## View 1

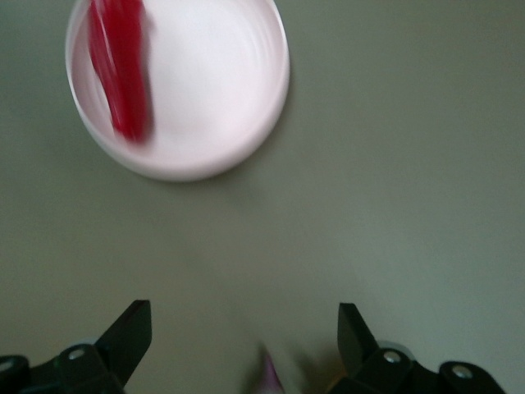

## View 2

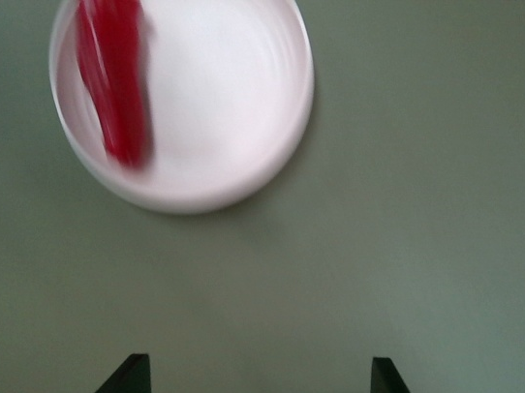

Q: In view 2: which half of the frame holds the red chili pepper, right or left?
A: left
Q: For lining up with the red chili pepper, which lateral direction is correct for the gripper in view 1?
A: left
